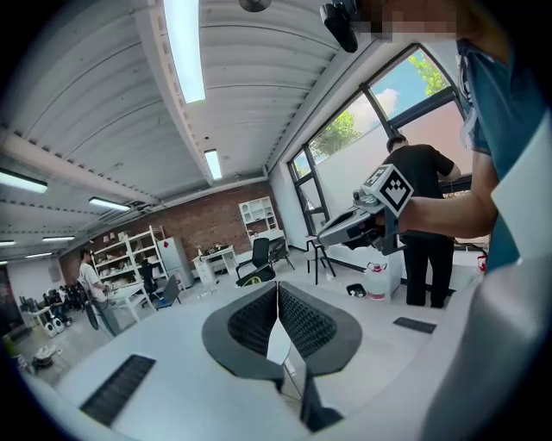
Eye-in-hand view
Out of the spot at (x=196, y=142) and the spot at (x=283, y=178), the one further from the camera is the spot at (x=283, y=178).
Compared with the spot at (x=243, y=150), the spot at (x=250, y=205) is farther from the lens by 2.1 metres.
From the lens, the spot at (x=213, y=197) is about 6.0 metres away.
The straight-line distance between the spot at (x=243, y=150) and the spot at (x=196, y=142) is 1.7 metres.
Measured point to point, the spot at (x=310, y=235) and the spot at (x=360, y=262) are 2.8 metres apart.
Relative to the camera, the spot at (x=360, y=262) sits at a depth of 2.7 metres.
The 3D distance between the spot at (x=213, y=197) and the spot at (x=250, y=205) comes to 1.9 metres.
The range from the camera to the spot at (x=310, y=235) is 5.5 metres.
